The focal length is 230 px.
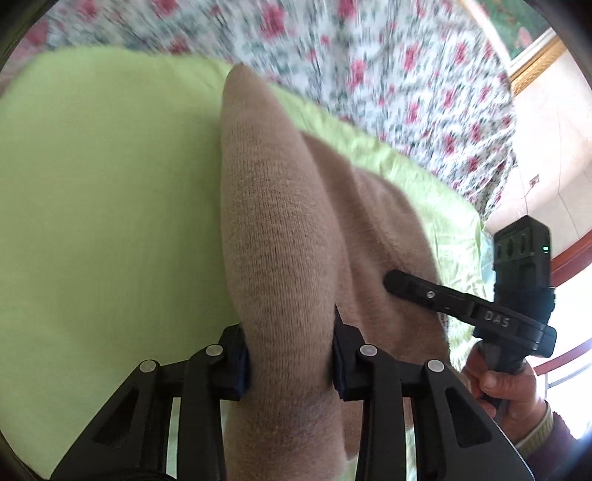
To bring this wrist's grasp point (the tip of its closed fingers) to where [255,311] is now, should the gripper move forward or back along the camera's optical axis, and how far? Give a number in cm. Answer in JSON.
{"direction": "back", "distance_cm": 5.2}

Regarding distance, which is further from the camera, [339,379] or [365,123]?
[365,123]

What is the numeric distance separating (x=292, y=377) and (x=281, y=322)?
2.0 cm

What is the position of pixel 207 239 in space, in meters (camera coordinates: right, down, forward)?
(-0.063, -0.007, 0.162)

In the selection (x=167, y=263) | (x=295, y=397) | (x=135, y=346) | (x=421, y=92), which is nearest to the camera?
(x=295, y=397)

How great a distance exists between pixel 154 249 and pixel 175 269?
0.022 metres

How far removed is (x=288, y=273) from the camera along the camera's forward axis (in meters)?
0.081

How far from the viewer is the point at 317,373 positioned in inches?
2.87

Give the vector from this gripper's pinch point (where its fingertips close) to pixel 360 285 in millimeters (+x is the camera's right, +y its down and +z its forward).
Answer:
(46, -10, 16)

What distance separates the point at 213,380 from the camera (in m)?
0.062

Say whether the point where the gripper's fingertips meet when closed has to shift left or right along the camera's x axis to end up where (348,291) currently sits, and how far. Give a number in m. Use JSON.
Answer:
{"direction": "right", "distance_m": 0.036}

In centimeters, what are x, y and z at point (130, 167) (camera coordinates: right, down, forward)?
(-13.5, -6.8, 14.7)

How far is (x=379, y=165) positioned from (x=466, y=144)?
0.280m

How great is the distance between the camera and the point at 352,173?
6.76 inches

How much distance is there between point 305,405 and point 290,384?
0.43 inches

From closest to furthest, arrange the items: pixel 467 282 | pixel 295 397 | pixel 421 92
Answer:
1. pixel 295 397
2. pixel 421 92
3. pixel 467 282

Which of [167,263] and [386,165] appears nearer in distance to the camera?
[167,263]

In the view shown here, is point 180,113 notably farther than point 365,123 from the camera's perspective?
No

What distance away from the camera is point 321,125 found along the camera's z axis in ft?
0.900

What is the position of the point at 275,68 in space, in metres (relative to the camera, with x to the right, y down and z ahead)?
(-0.023, -0.247, 0.240)

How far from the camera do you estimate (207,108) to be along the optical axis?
0.197 metres

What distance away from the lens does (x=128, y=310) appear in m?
0.121

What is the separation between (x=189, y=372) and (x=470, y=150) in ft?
2.034

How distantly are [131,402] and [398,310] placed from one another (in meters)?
0.176

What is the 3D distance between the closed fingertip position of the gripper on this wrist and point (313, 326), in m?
0.054

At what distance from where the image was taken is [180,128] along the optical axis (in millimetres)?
177

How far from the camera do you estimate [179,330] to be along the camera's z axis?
0.132 metres
